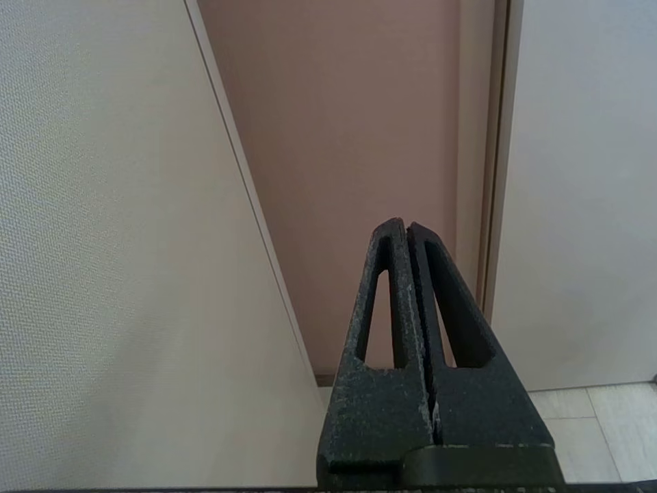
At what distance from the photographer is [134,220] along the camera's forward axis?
30.1 centimetres

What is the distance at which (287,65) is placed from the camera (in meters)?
0.52

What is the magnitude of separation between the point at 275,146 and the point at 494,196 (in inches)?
11.22

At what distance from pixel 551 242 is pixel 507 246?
5.7 centimetres

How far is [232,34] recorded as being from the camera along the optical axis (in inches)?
19.80

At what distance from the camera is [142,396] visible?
0.953 feet

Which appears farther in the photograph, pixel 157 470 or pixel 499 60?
pixel 499 60

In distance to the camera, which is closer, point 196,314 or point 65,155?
point 65,155

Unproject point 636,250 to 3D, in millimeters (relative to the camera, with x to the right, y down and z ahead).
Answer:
(406, 6, 558)

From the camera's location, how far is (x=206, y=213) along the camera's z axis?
0.40 m

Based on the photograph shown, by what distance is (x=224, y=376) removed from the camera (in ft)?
1.34

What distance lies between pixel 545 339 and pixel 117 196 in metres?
0.64

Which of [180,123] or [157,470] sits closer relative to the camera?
[157,470]

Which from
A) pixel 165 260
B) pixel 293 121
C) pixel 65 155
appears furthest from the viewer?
pixel 293 121

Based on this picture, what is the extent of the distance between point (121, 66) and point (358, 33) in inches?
10.87

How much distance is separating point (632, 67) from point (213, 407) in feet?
1.66

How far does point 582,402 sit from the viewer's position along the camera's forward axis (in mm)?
734

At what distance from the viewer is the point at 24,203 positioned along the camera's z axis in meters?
0.22

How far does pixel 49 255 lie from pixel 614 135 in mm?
519

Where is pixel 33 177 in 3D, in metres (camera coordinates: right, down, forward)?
(-0.142, -0.033, 0.228)

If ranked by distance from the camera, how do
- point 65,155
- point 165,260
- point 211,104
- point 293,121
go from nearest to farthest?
point 65,155 < point 165,260 < point 211,104 < point 293,121

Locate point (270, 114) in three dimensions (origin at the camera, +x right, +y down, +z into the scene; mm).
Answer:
(-71, -162, 561)

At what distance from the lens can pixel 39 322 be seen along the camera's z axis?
0.725 feet
